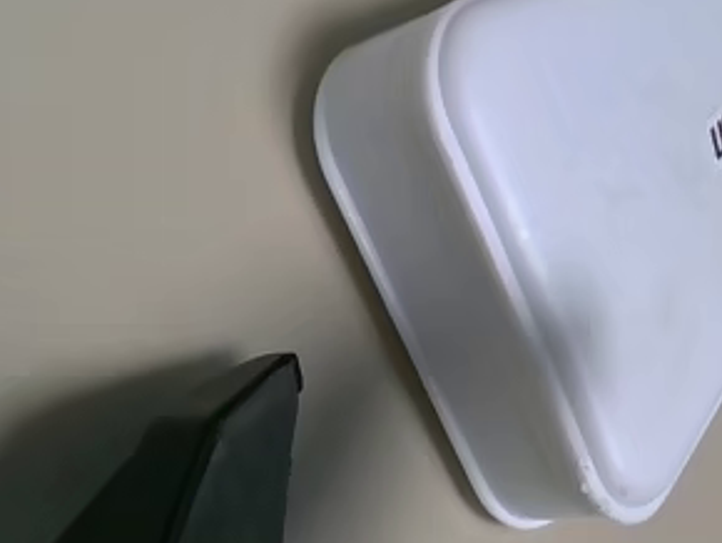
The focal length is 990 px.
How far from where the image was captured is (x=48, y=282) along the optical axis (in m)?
0.12

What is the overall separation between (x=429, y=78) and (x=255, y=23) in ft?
0.10

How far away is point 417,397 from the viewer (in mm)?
163

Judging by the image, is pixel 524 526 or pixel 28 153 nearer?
pixel 28 153

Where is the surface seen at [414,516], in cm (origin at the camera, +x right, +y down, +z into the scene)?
(0.9, 4.0, 15.7)

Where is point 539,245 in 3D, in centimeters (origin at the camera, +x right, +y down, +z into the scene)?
(2.6, -0.4, 14.2)

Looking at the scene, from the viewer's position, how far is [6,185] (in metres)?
0.12

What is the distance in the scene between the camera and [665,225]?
172 mm

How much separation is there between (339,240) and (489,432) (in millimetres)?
38

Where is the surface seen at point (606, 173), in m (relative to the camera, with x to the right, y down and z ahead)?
(0.040, -0.016, 0.159)

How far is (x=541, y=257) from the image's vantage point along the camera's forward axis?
0.14 m

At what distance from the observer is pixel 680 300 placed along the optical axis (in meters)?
0.17

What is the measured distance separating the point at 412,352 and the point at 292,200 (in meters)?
0.03

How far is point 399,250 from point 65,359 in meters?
0.05

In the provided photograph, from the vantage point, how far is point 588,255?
15.1 cm

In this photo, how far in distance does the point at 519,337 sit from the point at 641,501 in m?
0.04

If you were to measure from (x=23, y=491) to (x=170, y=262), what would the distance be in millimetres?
34

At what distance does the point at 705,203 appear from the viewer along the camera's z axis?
186mm

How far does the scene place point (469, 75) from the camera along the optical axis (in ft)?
0.45
